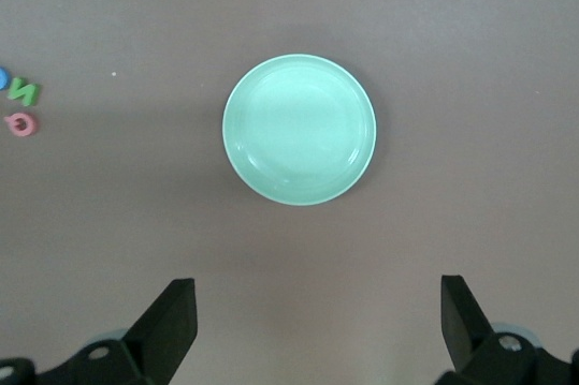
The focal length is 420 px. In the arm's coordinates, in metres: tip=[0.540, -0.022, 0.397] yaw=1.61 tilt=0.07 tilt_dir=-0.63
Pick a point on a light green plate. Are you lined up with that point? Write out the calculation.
Light green plate: pixel (299, 130)
Spot straight below the gripper: (348, 127)
Error right in the image ≈ -0.066 m
Error up in the image ≈ -0.004 m
Image right, in the arm's axes = (cos(yaw), sin(yaw)) = (cos(1.61), sin(1.61)) = (-0.039, 0.999)
Image up, in the arm's axes = (-sin(yaw), cos(yaw)) = (-0.999, -0.039)
Move = error right · image right + error up · image up = -0.066 · (-0.039, 0.999) + (-0.004) · (-0.999, -0.039) = (0.007, -0.066) m
Target = tip + move = (0.540, -0.022) + (0.007, -0.066) = (0.547, -0.088) m
Length of the move = √(0.007² + (-0.066)²) = 0.066 m
Lined up (within 0.02 m)? 0.066 ≥ 0.02, so no
